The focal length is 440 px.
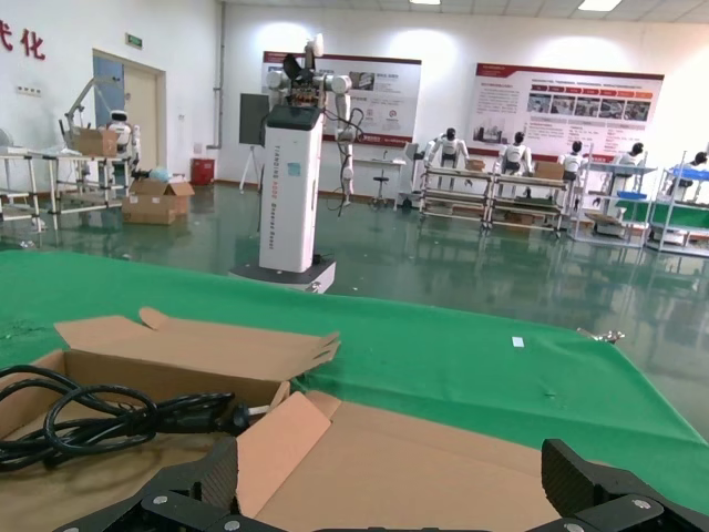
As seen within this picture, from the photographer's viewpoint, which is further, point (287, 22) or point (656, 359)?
point (287, 22)

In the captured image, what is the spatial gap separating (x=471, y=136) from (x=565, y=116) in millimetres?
1292

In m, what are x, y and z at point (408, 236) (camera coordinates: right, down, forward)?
(0.590, -0.367, 5.009)

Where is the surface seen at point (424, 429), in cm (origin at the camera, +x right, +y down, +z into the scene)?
(7.0, 16.6, 44.8)

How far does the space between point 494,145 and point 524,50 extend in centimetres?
132.4

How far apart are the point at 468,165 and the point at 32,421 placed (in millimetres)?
6125

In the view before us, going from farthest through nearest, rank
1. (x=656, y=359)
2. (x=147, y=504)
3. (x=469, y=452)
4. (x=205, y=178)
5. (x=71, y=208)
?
(x=205, y=178) > (x=71, y=208) > (x=656, y=359) > (x=469, y=452) > (x=147, y=504)

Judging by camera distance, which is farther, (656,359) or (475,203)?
(475,203)

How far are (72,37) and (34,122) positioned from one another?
3.644ft

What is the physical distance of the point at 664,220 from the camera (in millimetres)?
5108

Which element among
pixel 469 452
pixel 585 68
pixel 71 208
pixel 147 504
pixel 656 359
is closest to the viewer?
pixel 147 504

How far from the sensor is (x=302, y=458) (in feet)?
1.229

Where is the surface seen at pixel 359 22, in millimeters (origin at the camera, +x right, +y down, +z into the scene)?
(38, -3595, 6303)

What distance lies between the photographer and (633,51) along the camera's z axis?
5699 millimetres

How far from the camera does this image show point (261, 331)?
65.2 centimetres

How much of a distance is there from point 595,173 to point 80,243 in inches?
236.49

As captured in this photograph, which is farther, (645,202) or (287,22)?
(287,22)

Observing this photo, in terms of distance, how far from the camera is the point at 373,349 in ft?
2.069

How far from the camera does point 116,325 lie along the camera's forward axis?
0.574 metres

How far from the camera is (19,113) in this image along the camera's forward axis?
4.578 metres

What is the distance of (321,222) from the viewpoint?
527.8 cm

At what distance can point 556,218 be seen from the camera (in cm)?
578.4

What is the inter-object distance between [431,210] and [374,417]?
599.7 centimetres
